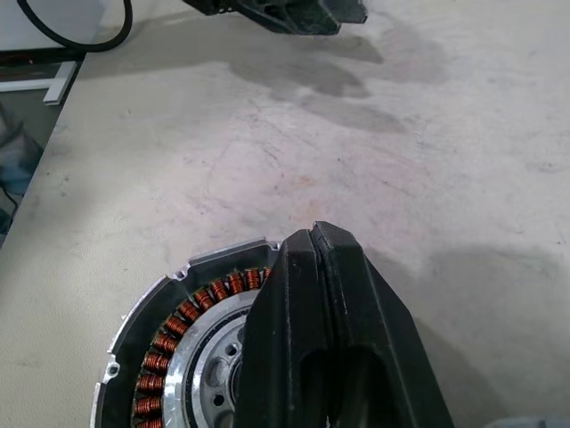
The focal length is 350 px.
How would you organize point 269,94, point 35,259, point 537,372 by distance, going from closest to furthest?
1. point 537,372
2. point 35,259
3. point 269,94

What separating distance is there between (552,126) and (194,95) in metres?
0.200

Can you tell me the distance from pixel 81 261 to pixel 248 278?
0.275 feet

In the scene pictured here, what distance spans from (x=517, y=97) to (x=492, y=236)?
101 mm

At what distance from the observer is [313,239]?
88mm

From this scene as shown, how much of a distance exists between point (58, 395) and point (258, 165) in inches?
4.94

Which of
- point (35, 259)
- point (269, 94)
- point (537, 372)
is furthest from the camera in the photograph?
point (269, 94)

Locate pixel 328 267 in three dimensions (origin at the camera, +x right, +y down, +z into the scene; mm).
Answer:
(10, 11, 73)

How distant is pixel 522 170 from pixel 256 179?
12.7cm

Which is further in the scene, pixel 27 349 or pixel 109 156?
pixel 109 156

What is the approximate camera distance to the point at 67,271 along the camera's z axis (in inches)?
6.00

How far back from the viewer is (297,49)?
0.236 m

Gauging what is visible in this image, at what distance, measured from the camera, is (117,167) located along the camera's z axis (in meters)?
0.189

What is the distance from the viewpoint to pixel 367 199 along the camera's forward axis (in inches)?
6.38

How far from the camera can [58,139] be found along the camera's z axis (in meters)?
0.208

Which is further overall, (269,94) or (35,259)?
(269,94)

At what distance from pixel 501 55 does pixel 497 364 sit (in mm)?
191

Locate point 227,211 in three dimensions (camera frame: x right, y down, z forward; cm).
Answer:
(-2.5, -0.1, 16.6)

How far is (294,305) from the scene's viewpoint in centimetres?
6.4

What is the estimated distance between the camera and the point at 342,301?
0.064 metres

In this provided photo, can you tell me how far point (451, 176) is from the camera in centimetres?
16.4

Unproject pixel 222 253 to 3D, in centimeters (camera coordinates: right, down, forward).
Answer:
(-2.0, 1.4, 12.2)

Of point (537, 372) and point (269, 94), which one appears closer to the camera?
point (537, 372)
